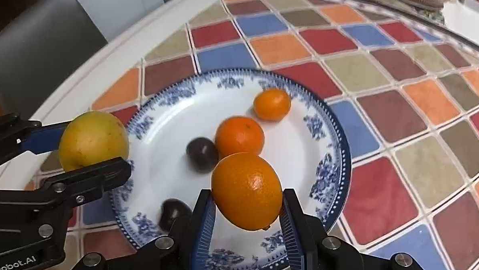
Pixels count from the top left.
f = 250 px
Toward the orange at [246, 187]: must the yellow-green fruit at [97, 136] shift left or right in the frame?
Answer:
Right
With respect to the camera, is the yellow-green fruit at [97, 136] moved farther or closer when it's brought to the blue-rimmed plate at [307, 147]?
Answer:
Farther
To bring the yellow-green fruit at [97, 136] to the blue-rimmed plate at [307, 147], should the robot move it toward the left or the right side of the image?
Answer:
Right
